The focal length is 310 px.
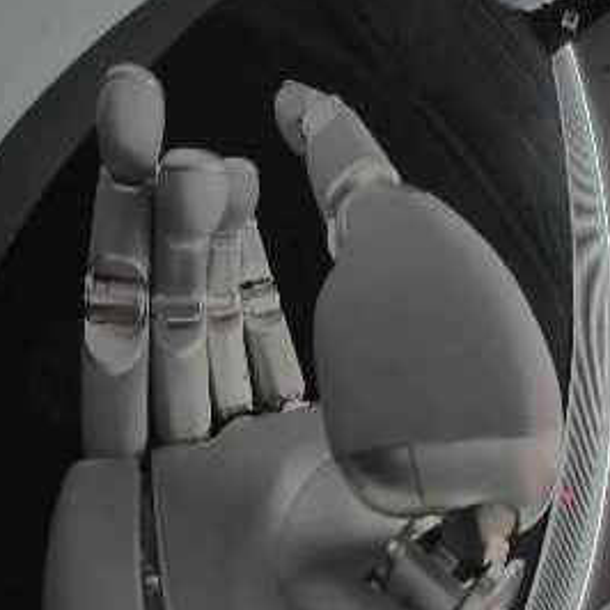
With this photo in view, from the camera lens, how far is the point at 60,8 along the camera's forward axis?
0.094m

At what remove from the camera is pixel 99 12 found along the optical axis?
0.122 meters

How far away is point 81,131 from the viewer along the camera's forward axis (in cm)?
19.3

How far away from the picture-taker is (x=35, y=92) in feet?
0.380
